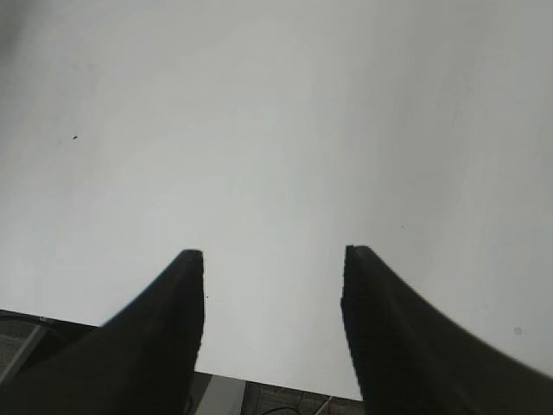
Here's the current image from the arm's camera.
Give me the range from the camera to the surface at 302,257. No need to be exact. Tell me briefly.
It's roughly 37 centimeters from the lens.
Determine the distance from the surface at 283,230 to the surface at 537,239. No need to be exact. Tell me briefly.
Straight line: 21 centimeters.
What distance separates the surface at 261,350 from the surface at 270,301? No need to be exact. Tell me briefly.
Estimated: 4 centimeters.
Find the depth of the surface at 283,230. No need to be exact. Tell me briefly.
The camera is 37 centimeters from the surface at 283,230.
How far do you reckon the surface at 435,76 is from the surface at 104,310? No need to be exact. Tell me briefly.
approx 35 centimeters
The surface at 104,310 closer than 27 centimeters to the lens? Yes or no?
No
